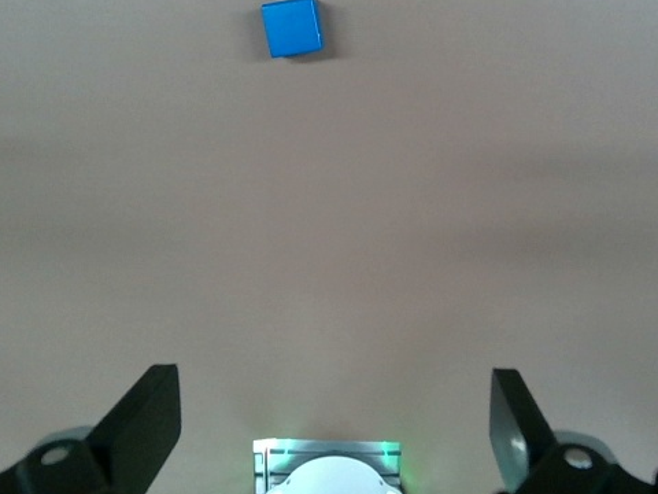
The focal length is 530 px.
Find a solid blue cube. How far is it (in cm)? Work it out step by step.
Position in the image: (292, 24)
Edge pixels: (287, 0), (298, 54)
Size in the image = √((298 − 287)² + (54 − 0)²) = 55 px
True size ≈ 4.9 cm
Depth = focal length × true size / size in the image = 530 × 4.9 / 55 = 47.2 cm
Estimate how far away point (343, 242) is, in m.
0.618
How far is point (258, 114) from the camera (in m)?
0.569
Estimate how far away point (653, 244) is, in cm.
63.5
